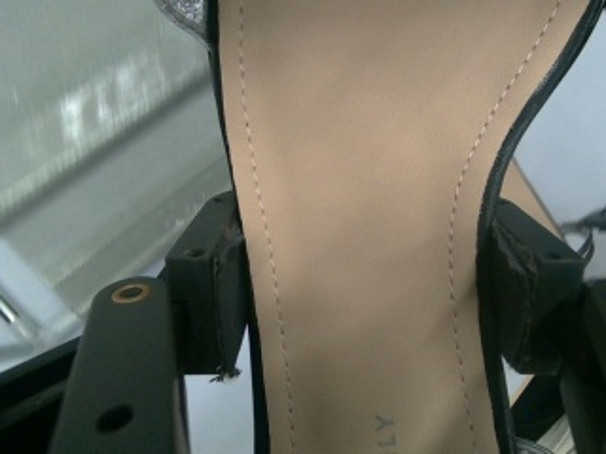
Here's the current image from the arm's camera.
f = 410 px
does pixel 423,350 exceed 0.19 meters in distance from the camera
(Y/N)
N.

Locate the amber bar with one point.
Can't see any amber bar.

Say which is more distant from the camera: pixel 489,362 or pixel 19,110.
pixel 19,110

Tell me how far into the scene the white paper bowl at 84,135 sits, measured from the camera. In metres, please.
Not in the image.

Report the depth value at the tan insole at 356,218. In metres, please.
0.085

